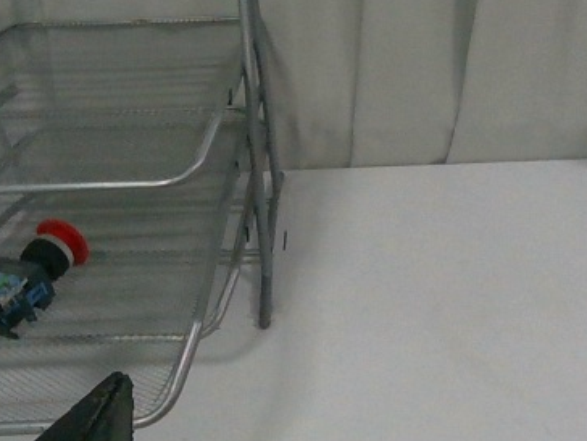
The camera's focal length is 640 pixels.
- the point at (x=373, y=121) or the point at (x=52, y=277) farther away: point at (x=373, y=121)
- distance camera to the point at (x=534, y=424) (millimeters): 420
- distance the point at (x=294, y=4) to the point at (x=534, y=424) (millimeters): 455
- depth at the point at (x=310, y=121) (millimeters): 725
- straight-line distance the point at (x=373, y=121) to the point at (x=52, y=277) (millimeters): 412
